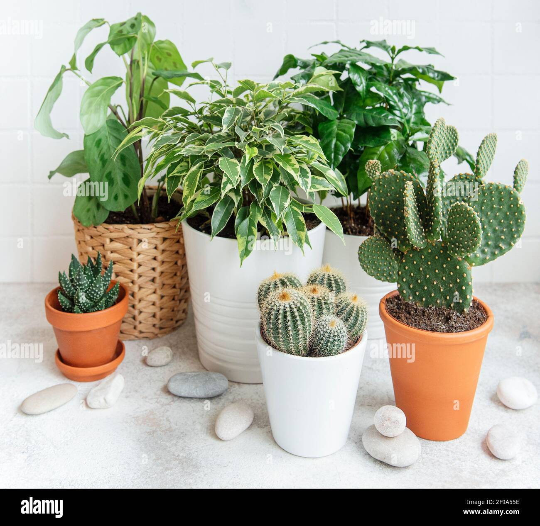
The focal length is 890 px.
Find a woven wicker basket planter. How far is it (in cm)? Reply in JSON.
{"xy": [143, 272], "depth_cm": 107.6}
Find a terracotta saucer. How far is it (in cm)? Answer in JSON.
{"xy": [91, 370], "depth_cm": 100.9}
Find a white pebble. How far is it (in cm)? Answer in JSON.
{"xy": [392, 447], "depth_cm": 88.7}
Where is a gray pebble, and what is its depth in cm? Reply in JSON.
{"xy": [197, 384], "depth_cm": 99.2}
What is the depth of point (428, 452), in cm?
91.1
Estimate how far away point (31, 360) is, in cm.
105.9
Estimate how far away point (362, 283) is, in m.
1.072
